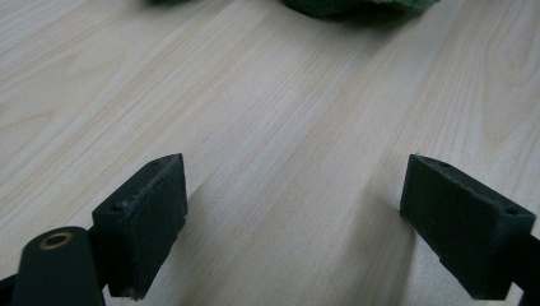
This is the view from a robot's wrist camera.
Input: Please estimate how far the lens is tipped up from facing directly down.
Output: approx. 28°
